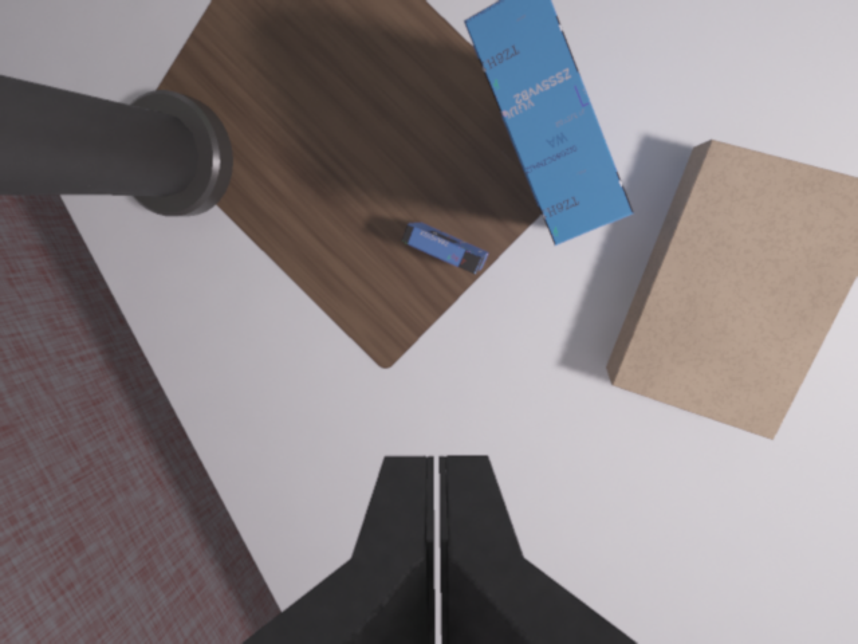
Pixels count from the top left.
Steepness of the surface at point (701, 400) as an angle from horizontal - 0°
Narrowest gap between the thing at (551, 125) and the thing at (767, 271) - 0.039 m
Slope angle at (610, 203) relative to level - 0°
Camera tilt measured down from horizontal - 72°
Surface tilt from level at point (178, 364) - 0°
